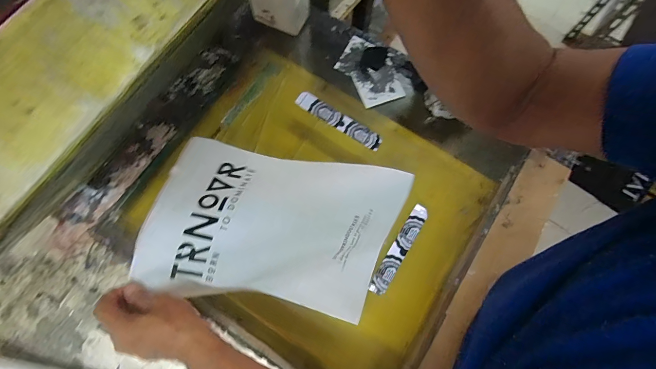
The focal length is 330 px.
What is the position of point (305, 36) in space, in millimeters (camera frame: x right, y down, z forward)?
(-42, -283, 632)

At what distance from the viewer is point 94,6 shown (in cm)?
11.5

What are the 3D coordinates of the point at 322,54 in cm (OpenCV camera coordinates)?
(-1.0, -25.0, 63.6)

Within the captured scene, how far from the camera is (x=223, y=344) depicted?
1.222 feet

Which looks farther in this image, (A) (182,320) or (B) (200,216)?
(B) (200,216)

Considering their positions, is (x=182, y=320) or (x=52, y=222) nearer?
(x=182, y=320)

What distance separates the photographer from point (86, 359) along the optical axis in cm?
47.0

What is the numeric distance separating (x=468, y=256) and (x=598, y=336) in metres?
0.338

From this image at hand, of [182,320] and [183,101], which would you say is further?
[183,101]

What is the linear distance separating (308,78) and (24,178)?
1.941 ft

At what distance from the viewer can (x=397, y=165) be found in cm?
59.5

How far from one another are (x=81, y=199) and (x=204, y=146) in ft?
0.747

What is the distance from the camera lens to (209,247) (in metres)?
0.430

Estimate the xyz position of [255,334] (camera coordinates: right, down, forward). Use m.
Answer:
(-0.116, 0.240, 0.529)

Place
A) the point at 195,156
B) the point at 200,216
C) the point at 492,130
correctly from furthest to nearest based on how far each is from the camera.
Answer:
1. the point at 195,156
2. the point at 200,216
3. the point at 492,130

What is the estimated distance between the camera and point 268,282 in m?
0.481

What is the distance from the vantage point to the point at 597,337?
199 millimetres

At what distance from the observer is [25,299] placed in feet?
1.614

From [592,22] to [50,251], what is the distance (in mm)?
2015

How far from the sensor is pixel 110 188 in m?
0.542

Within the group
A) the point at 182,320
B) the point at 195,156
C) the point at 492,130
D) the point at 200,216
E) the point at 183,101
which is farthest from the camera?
the point at 183,101

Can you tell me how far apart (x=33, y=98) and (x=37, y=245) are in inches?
21.72

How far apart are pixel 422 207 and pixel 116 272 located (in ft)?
1.621
